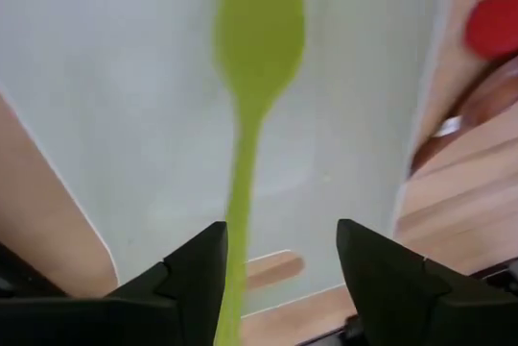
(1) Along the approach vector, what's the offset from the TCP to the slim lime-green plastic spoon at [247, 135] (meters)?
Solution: Looks like 0.096 meters.
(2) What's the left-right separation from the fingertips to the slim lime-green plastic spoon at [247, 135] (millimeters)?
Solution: Should be 12 millimeters left.
